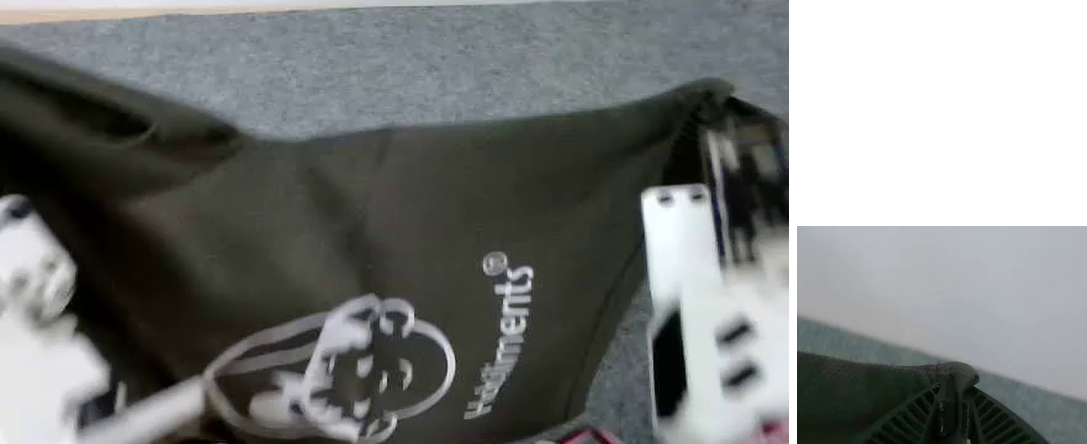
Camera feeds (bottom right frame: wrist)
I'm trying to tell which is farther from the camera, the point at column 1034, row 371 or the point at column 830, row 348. point at column 1034, row 371
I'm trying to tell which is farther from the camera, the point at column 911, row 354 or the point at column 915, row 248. point at column 911, row 354
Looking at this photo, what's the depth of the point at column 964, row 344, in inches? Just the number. 24.7
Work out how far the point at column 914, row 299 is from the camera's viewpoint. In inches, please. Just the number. 22.5
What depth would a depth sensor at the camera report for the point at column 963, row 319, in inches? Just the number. 23.2
